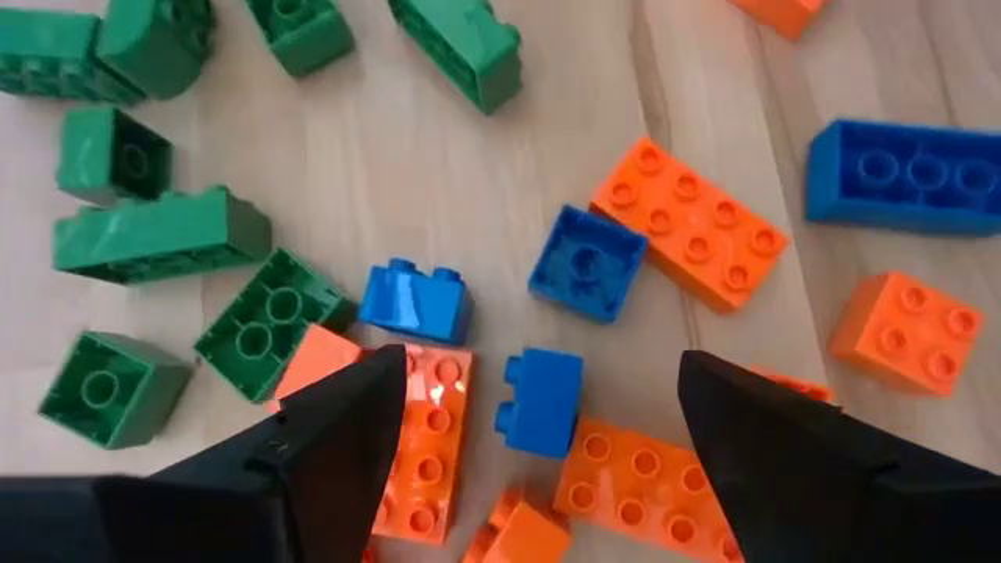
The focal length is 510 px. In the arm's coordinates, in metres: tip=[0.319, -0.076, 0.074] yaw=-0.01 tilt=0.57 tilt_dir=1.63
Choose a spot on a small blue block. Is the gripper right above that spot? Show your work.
Small blue block: at (540, 401)
Spot straight below the gripper: (545, 384)
Gap right in the picture ~ -0.002 m
Gap up in the picture ~ -0.005 m
Picture right, in the arm's axes = (cos(yaw), sin(yaw)) = (cos(-0.01), sin(-0.01)) = (1.000, -0.010)
Picture up, in the arm's axes = (-sin(yaw), cos(yaw)) = (0.010, 1.000)
Move = gap right * picture right + gap up * picture up = -0.002 * (1.000, -0.010) + (-0.005) * (0.010, 1.000) = (-0.002, -0.005) m
New position = tip + move = (0.319, -0.076) + (-0.002, -0.005) = (0.317, -0.081) m
Distance to move = sqrt((-0.002)**2 + (-0.005)**2) = 0.005 m
Lined up (within 0.02 m)? 0.005 < 0.02, so yes
